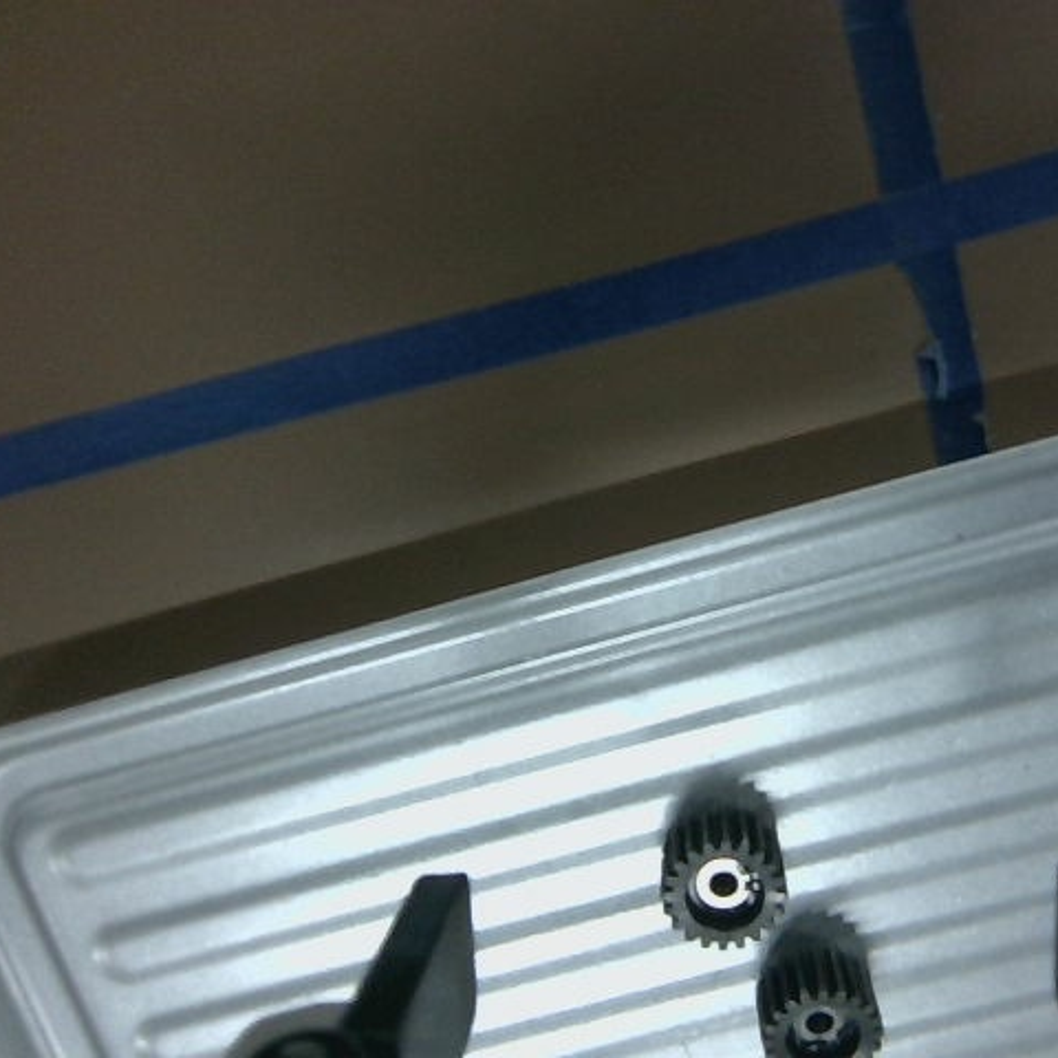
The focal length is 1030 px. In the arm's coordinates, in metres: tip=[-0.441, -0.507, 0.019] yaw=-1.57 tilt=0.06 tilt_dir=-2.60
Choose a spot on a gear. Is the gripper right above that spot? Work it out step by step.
Gear: pixel (726, 880)
Where the gripper would land: (750, 855)
Offset right in the picture ≈ -0.004 m
Offset up in the picture ≈ -0.006 m
Picture right, in the arm's axes = (cos(yaw), sin(yaw)) = (cos(-1.57), sin(-1.57)) = (0.001, -1.000)
Picture up, in the arm's axes = (-sin(yaw), cos(yaw)) = (1.000, 0.001)
Move = offset right × picture right + offset up × picture up = -0.004 × (0.001, -1.000) + (-0.006) × (1.000, 0.001) = (-0.006, 0.004) m
Goal = tip + move = (-0.441, -0.507) + (-0.006, 0.004) = (-0.447, -0.503) m
Length of the move = √((-0.006)² + 0.004²) = 0.007 m
Lined up (within 0.02 m)? 0.007 < 0.02, so yes
